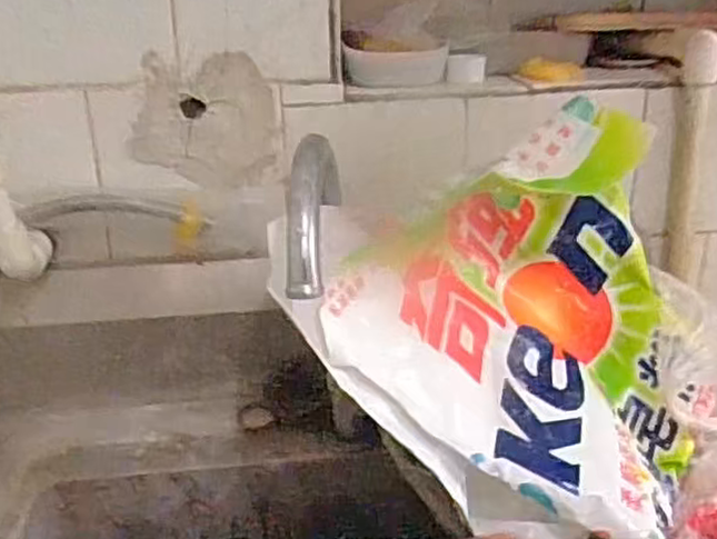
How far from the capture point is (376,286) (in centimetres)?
51.6

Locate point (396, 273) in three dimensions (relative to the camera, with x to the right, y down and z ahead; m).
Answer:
(0.026, 0.003, 0.527)

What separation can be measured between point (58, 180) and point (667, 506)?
512mm

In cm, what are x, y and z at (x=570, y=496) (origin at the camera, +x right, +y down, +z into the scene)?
(13.4, 14.3, 48.5)

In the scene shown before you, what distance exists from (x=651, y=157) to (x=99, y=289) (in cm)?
48.0

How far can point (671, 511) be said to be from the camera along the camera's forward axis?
508mm

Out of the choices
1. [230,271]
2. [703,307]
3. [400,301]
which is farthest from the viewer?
[230,271]

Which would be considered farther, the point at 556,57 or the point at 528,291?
the point at 556,57

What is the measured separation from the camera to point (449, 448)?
50.2 centimetres

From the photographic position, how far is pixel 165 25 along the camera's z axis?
58.4 cm

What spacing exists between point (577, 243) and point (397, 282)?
5.84 inches

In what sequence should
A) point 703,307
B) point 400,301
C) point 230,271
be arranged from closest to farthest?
point 400,301, point 703,307, point 230,271

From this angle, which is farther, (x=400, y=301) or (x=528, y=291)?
(x=528, y=291)

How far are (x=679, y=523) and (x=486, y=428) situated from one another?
0.14 metres

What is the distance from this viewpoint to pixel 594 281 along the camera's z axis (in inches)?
22.95

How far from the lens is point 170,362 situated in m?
0.66

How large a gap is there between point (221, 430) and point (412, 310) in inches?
8.55

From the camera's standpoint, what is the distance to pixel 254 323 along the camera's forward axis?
0.65 meters

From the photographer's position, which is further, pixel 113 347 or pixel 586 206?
pixel 113 347

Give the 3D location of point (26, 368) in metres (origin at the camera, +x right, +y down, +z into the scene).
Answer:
(-0.277, 0.083, 0.634)

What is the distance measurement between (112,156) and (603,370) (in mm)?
418

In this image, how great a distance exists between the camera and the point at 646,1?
28.85 inches

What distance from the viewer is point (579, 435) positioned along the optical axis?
0.52 meters
